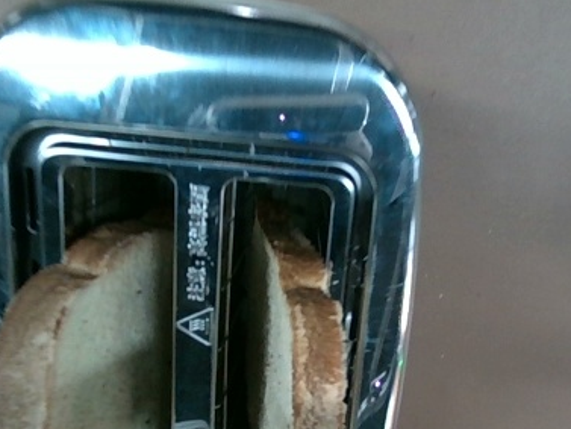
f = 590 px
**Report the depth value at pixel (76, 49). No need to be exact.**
around 0.19 metres

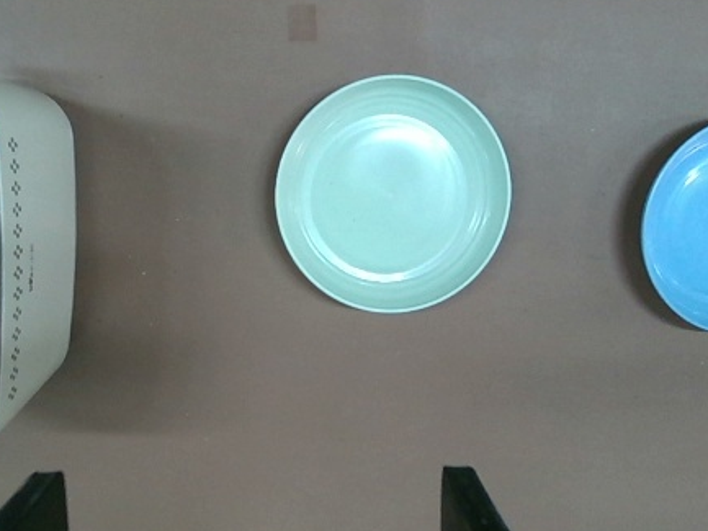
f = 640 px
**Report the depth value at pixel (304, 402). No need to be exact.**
around 0.58 metres

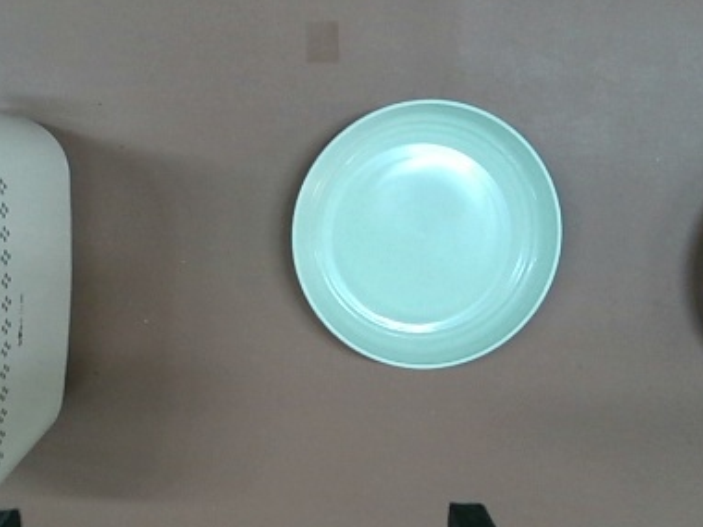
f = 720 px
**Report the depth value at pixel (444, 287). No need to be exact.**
around 0.56 metres

